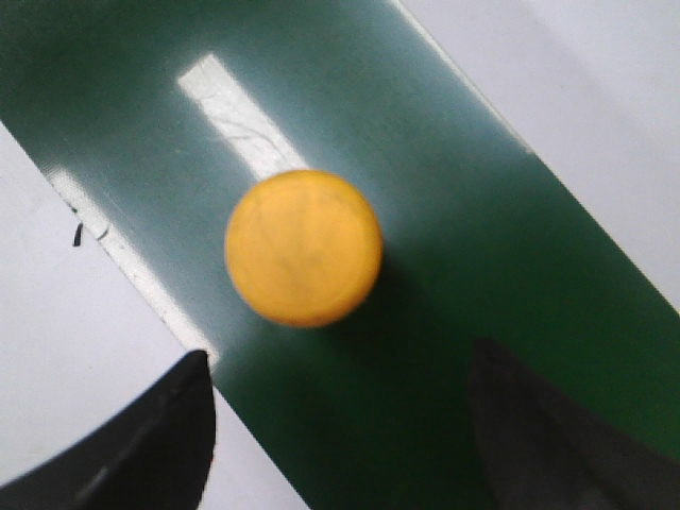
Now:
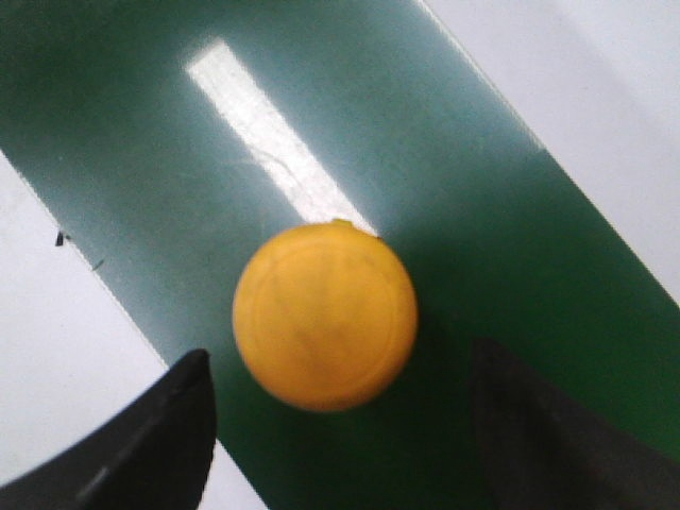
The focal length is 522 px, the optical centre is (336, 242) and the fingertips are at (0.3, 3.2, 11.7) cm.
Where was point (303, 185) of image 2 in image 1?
[287, 157]
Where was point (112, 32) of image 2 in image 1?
[108, 25]
